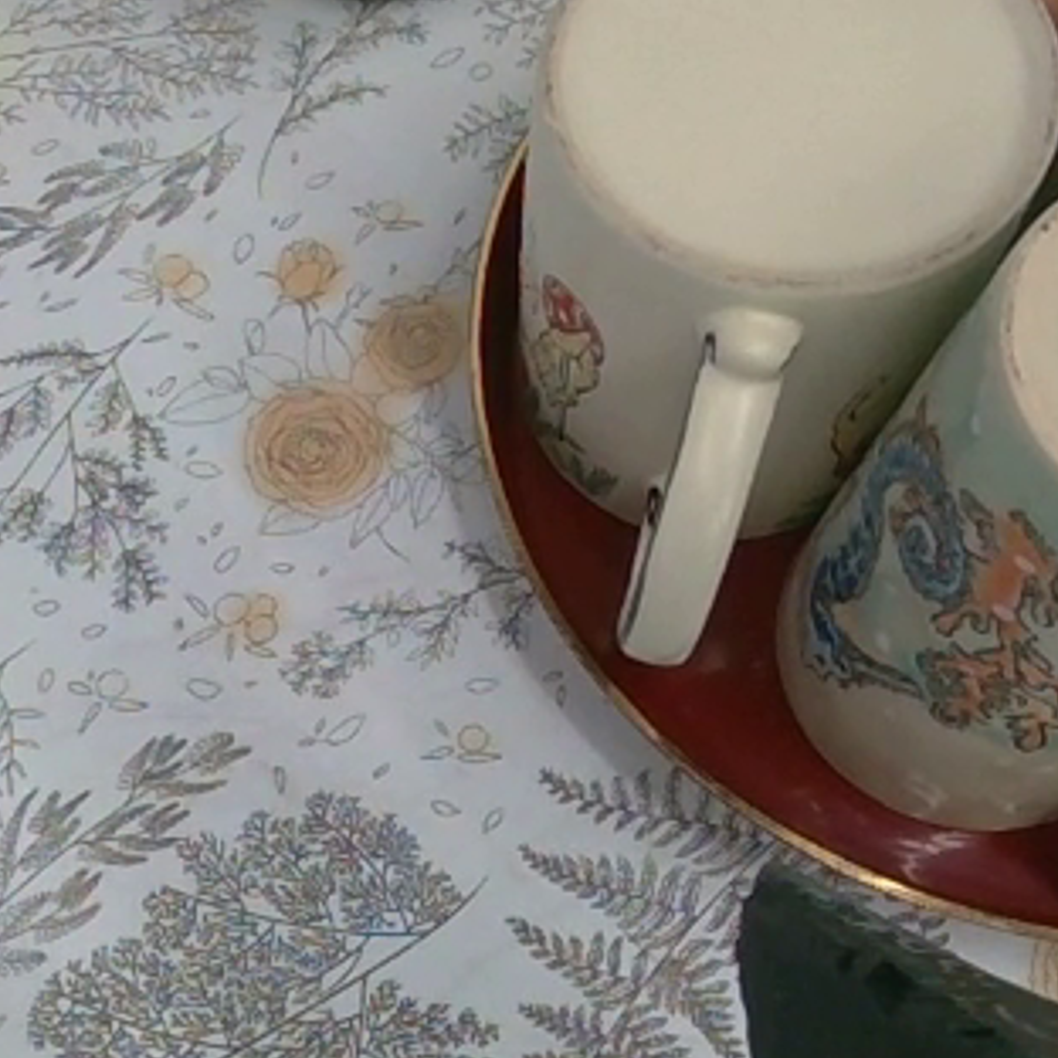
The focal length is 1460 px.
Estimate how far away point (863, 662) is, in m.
0.307
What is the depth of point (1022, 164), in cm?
27.3
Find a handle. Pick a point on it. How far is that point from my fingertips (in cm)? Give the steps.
Where the fingertips would meet: at (300, 895), depth ≈ 14.9 cm
Handle: at (690, 527), depth ≈ 28.6 cm
Forward = object depth - fingertip depth = 28.6 - 14.9 = 13.7 cm
Right of the fingertips ≈ 7.4 cm
Down from the fingertips ≈ -5.5 cm
Straight-line distance = sqrt(forward^2 + right^2 + down^2) = sqrt(13.7^2 + 7.4^2 + (-5.5)^2) = 16.5 cm
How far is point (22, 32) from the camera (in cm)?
45.1
